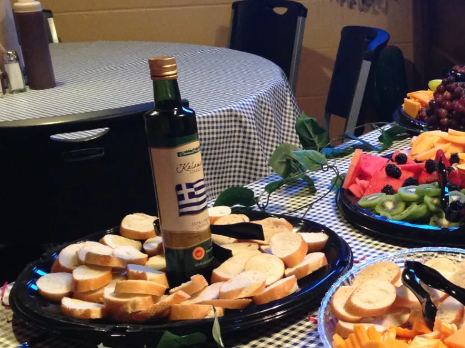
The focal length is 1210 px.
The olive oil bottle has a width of 0.06 m.
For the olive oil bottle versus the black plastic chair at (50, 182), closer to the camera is the olive oil bottle.
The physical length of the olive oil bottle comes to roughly 0.26 m.
